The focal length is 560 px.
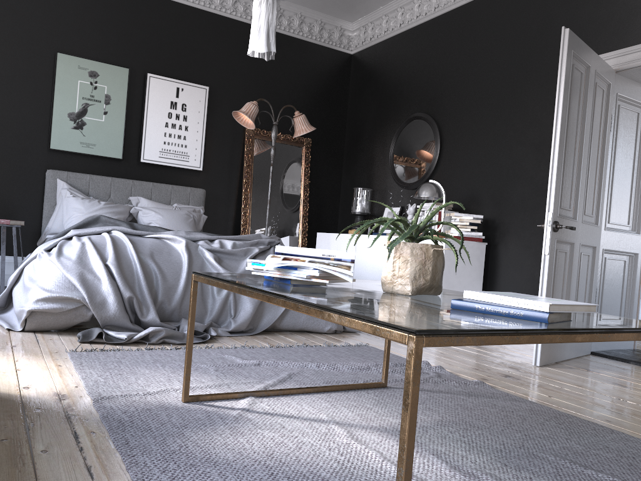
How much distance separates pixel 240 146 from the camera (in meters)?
7.26

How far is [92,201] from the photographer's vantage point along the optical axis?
581cm

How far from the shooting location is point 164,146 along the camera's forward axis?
6.71m

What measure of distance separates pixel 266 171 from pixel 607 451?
5832 millimetres

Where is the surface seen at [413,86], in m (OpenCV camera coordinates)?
(1.15, -2.03, 6.84)

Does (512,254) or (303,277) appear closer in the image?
(303,277)

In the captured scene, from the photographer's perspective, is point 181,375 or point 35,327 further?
point 35,327

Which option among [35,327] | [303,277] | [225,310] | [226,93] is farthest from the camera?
[226,93]

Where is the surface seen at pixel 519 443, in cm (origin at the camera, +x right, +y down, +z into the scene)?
(79, 76, 220)

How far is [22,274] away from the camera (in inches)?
157

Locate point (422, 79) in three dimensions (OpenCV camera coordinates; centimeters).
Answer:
(123, -207, 670)

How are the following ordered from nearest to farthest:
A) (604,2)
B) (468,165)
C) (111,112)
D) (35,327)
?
(35,327) → (604,2) → (468,165) → (111,112)

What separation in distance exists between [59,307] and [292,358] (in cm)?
155

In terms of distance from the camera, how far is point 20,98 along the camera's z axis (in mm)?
5951

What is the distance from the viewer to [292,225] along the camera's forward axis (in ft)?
24.8

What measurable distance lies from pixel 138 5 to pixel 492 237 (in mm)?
4839

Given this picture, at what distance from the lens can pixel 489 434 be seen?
2.27 m

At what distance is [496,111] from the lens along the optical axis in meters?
5.67

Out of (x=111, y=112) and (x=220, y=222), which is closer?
(x=111, y=112)

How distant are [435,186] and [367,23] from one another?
3.30 metres

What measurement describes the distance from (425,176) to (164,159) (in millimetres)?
3138

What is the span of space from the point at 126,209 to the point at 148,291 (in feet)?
8.32

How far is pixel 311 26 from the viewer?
7660 mm
